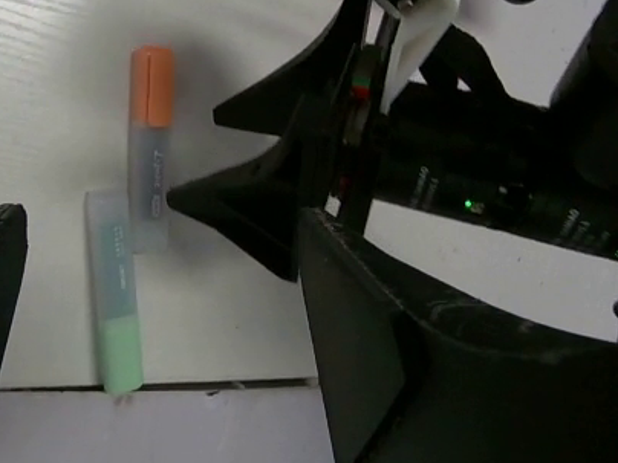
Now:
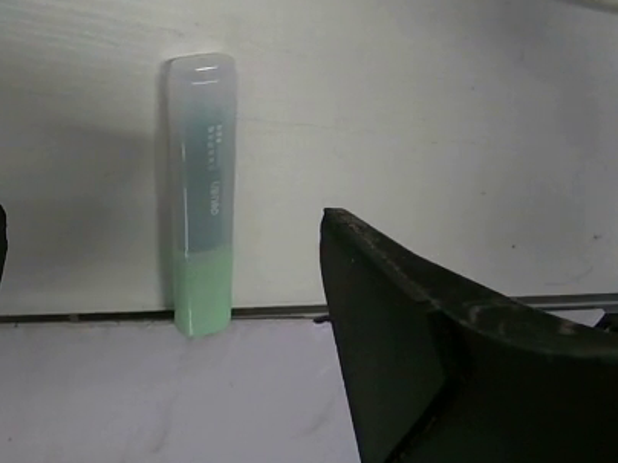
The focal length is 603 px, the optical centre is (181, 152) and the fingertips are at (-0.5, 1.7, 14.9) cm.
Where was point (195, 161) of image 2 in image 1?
[108, 251]
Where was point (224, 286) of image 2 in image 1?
[135, 351]
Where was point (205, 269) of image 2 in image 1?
[121, 334]
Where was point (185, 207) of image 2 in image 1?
[104, 283]
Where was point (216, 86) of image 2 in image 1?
[116, 201]
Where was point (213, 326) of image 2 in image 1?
[132, 384]
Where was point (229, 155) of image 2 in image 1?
[129, 247]
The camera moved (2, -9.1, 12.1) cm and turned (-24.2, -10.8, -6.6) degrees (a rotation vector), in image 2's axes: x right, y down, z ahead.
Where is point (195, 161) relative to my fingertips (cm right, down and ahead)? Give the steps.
Same point in image 1: (108, 251)
Lens distortion: small
Corrected for the turn = (108, 251) rotated by (24.2, 10.8, 6.6) degrees = (227, -11)
Shift in y = -11 - 161 = -172 px
Pixels from centre = -11 - 152 = -163 px
Depth = (focal length * move down - pixels from centre * move ahead) / shift = (603 * (-9.1) - (-163) * 12.1) / (-172) = (-5487.3 - (-1972.3)) / (-172) = -3515 / (-172) = 20.4 cm
Right of the camera = (x - centre x) * depth / focal length = (195 - 181) * 20.4 / 603 = 0.5 cm
Down from the camera = (y - centre y) * depth / focal length = (161 - 152) * 20.4 / 603 = 0.3 cm
Offset = (right, down, depth) - fingertips = (0.5, 0.3, 20.4) - (-0.5, 1.7, 14.9) = (1.0, -1.4, 5.5) cm
Between the fingers? no
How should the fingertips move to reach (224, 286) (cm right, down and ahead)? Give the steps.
Same point in image 1: (135, 351)
Lens distortion: small
Corrected for the turn = (135, 351) rotated by (24.2, 10.8, 6.6) degrees = (243, 89)
Shift in y = 89 - 286 = -197 px
Pixels from centre = 89 - 152 = -63 px
Depth = (focal length * move down - pixels from centre * move ahead) / shift = (603 * (-9.1) - (-63) * 12.1) / (-197) = (-5487.3 - (-762.3)) / (-197) = -4725 / (-197) = 24.0 cm
Right of the camera = (x - centre x) * depth / focal length = (224 - 181) * 24.0 / 603 = 1.7 cm
Down from the camera = (y - centre y) * depth / focal length = (286 - 152) * 24.0 / 603 = 5.3 cm
Offset = (right, down, depth) - fingertips = (1.7, 5.3, 24.0) - (-0.5, 1.7, 14.9) = (2.2, 3.6, 9.1) cm
Between the fingers? no
